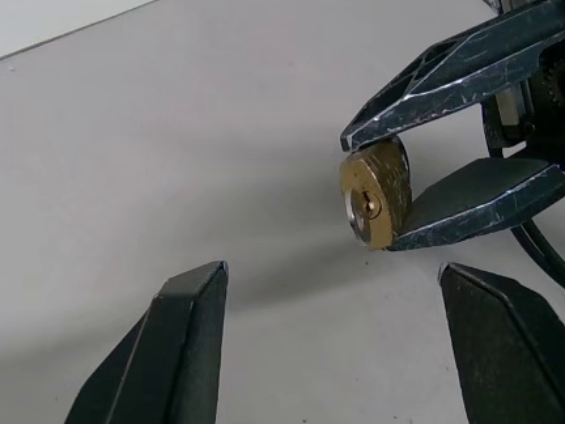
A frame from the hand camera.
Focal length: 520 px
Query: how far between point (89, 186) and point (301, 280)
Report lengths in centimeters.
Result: ~9.8 cm
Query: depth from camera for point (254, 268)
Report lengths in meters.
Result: ~0.222 m
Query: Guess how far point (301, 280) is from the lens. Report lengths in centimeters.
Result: ~23.0 cm
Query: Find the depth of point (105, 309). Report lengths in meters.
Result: ~0.180 m
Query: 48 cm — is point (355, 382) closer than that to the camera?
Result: Yes
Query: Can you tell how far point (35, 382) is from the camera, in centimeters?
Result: ~15.5 cm
